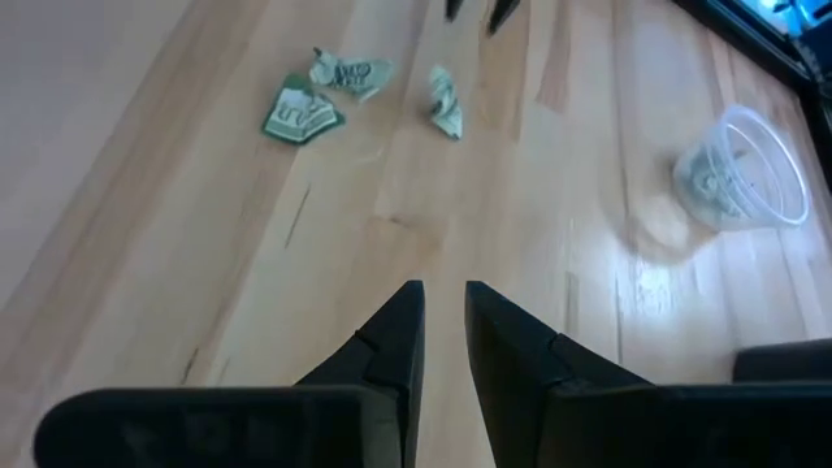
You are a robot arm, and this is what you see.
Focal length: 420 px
Query: In the image seen by the wrist camera, must the arm shift upward or downward to aim at the green wrapper located at [304, 116]? Answer in JSON.
Result: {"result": "up"}
Query: camera to the green wrapper located at [304, 116] distance pls
I need it in m. Answer in JSON.
Result: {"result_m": 0.213}
Query: Is the green wrapper located at [304, 116] left or right of the gripper, and by how much? I need it in m. Answer in JSON. Count right as positive.
Result: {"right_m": -0.066}
